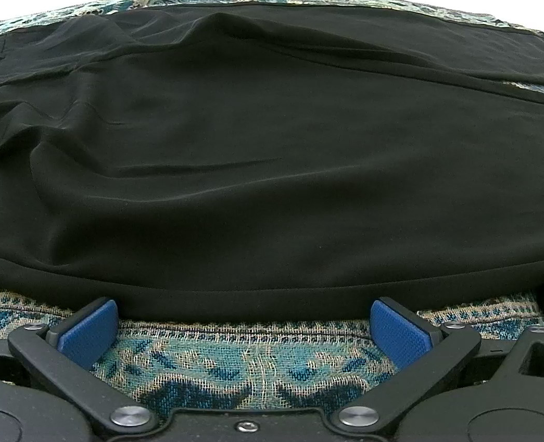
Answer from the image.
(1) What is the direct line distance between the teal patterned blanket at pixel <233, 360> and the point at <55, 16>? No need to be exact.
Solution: 25 in
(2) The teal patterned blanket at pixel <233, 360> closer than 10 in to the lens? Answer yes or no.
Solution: Yes
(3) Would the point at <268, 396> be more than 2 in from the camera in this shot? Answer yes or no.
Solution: Yes
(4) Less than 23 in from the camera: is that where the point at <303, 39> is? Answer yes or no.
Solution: Yes
